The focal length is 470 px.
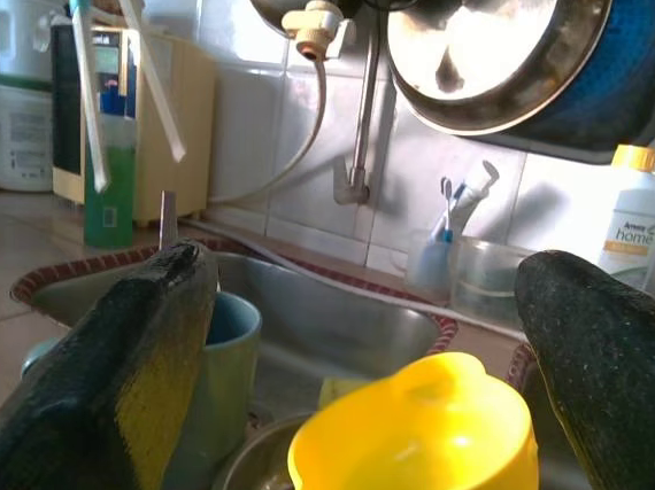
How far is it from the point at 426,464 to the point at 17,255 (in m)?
0.525

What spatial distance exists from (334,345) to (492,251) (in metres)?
0.259

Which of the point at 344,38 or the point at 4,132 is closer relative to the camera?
the point at 344,38

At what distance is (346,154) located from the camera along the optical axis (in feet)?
2.287

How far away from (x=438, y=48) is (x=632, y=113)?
22.3 cm

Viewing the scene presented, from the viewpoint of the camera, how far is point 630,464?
2.56 inches

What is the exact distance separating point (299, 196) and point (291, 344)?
0.234 meters

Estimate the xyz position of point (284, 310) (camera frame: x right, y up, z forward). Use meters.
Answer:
(-0.062, -0.095, 0.680)

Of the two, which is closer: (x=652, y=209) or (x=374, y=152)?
(x=652, y=209)

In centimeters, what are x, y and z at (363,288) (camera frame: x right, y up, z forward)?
(5.0, -5.8, 62.5)

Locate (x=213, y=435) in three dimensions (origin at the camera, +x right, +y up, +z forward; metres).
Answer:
(-0.057, -0.096, 0.234)

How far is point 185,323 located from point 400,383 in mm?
202

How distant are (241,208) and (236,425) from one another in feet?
1.935

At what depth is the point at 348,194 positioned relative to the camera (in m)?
0.637

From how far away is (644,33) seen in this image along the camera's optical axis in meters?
0.458

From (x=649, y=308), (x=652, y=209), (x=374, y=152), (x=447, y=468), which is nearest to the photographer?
(x=649, y=308)

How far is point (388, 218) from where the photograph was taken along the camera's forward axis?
681mm

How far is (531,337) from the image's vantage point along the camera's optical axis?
0.096 metres

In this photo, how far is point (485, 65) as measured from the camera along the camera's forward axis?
507mm

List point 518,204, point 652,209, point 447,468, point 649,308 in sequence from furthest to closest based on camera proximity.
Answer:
point 518,204, point 652,209, point 447,468, point 649,308

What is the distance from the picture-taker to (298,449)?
0.214 metres

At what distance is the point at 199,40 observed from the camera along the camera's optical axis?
2.620 ft

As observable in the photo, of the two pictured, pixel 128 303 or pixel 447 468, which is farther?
pixel 447 468
